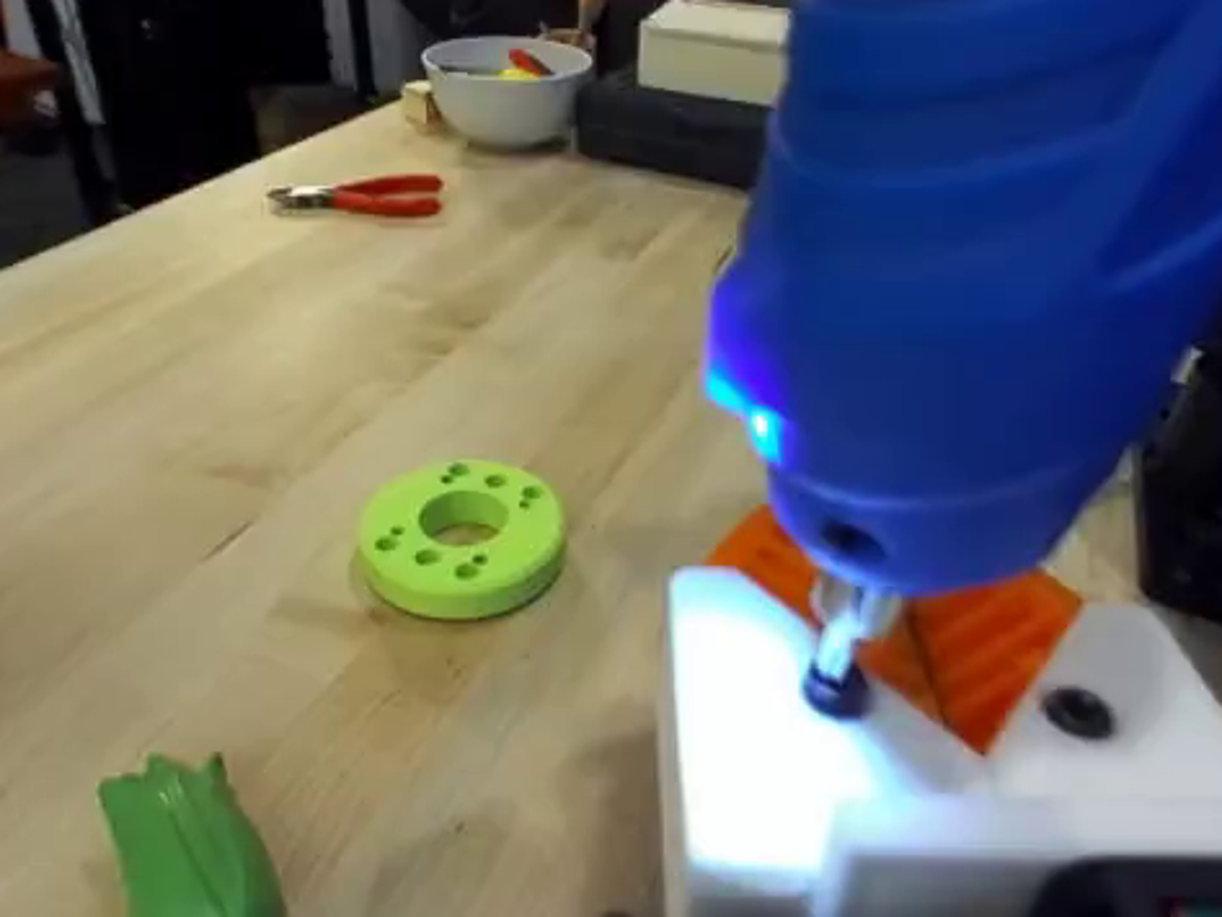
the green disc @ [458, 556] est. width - 87 mm
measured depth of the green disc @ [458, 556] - 389 mm
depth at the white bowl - 817 mm
